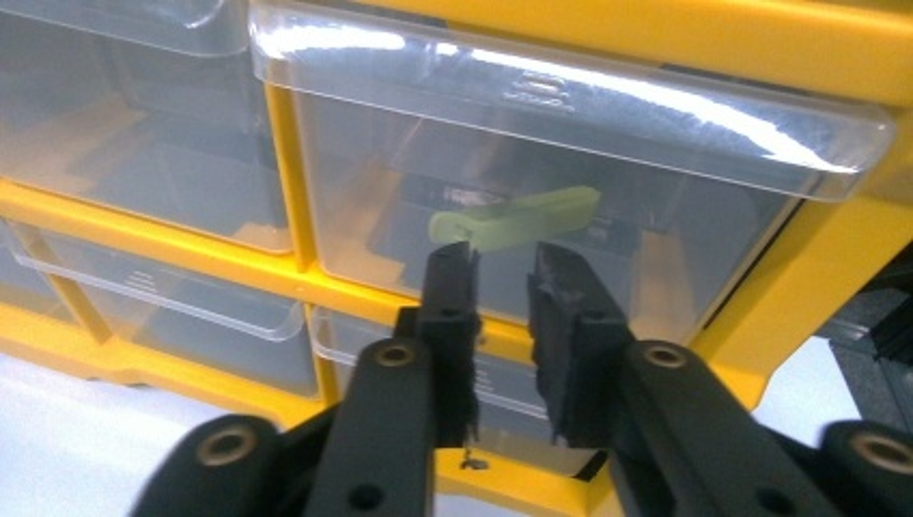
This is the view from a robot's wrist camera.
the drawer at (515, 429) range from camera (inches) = 7
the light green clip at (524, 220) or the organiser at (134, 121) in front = light green clip
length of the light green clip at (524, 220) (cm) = 4
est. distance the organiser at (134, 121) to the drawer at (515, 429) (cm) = 17
